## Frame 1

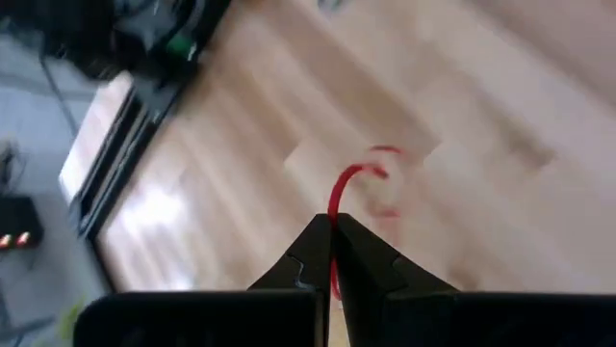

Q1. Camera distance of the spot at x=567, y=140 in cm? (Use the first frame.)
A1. 21

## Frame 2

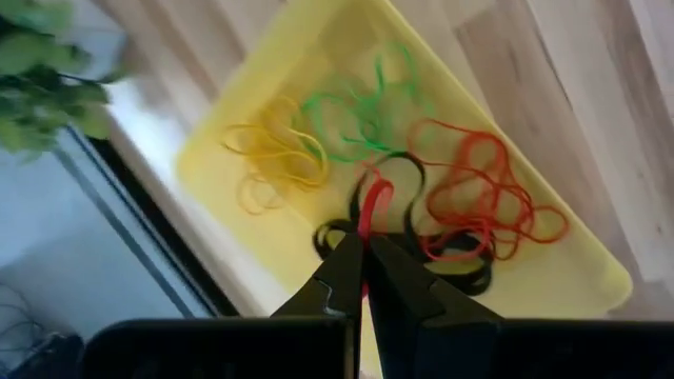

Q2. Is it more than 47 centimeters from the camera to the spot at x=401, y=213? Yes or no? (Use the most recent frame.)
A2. No

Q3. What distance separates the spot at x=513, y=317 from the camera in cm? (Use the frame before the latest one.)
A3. 4

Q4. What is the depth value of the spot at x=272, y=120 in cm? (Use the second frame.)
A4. 28

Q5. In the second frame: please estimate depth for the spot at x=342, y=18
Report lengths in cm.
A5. 24

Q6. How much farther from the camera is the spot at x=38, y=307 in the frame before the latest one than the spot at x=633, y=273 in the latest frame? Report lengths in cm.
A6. 265

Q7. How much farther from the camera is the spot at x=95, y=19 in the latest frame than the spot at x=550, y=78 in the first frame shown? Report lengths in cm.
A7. 4

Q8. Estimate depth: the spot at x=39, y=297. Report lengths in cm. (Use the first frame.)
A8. 294

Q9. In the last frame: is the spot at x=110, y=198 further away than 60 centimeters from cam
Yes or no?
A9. No

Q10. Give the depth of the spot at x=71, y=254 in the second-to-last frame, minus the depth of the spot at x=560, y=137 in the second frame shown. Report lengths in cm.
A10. 238

